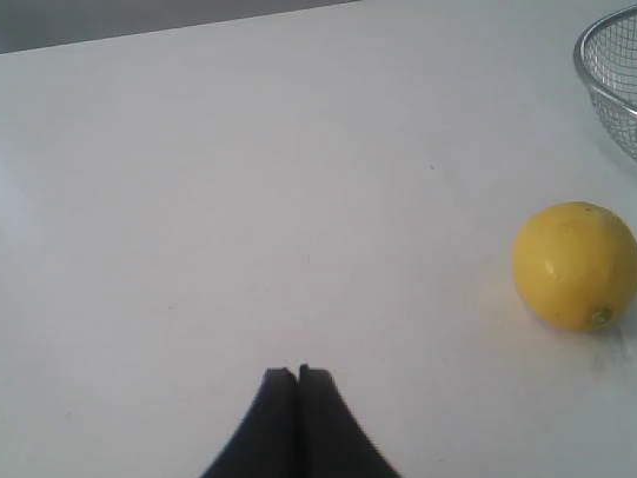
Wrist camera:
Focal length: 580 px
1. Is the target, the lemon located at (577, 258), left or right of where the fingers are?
Right
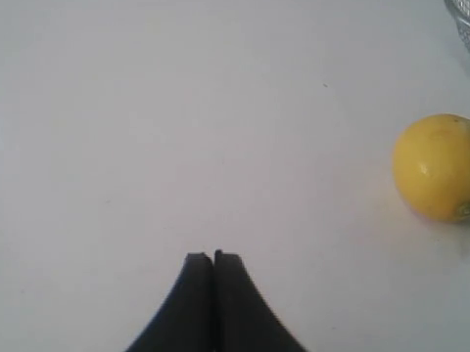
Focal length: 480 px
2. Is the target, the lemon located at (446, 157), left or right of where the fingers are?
Right
